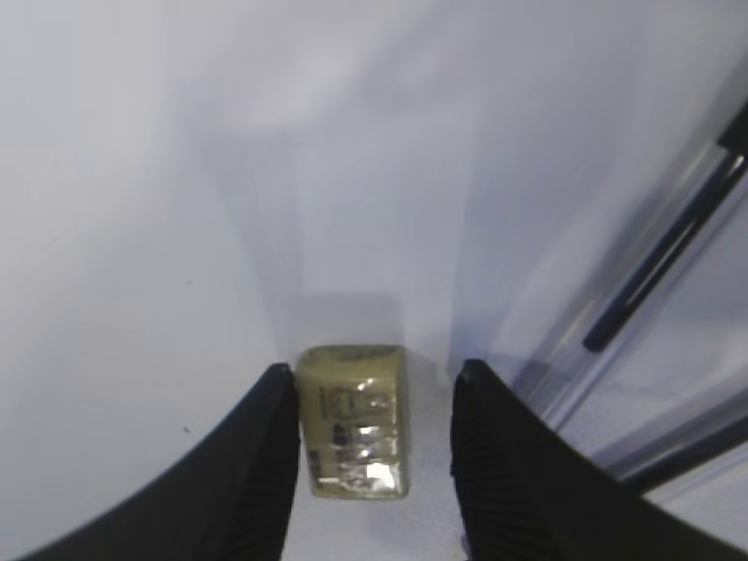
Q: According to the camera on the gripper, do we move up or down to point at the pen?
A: Up
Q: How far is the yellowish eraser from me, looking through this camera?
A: 4.7 inches
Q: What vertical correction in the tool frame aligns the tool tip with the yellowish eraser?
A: Down by 0.3 inches
